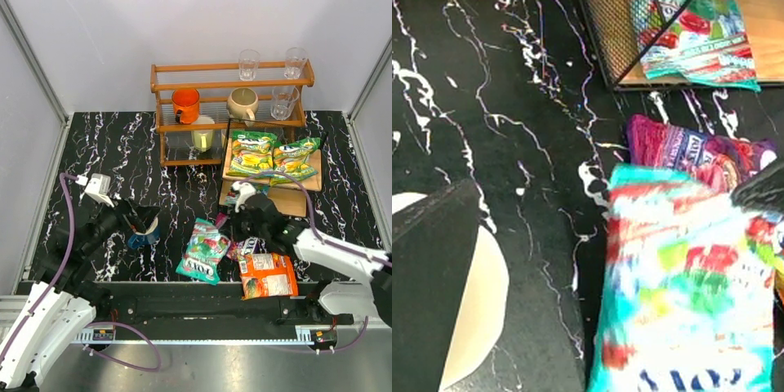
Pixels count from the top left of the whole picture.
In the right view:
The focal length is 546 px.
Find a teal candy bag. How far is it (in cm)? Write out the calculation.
Position in the image: (681, 309)
Opposite edges: (601, 304), (772, 323)
Span in the image = √((772 − 601)² + (323 − 304)²) = 172 px
True span ≈ 11.7 cm
Depth = focal length × true span ÷ span in the image = 546 × 11.7 ÷ 172 = 37.1 cm
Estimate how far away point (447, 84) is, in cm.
39.5
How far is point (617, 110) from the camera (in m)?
0.464
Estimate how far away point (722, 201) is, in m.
0.376
